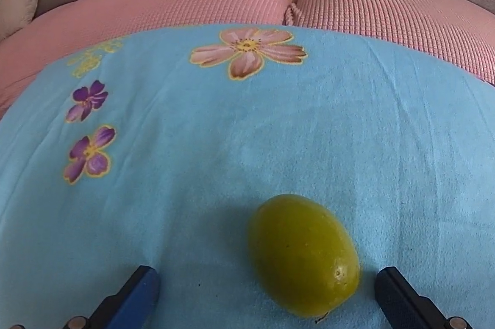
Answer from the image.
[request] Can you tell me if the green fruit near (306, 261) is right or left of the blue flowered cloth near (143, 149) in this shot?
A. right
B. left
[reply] A.
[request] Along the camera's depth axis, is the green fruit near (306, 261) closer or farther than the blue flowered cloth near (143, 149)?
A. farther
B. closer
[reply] B.
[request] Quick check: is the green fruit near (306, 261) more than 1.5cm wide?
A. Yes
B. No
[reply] A.
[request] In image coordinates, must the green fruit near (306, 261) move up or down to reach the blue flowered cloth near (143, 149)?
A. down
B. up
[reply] B.
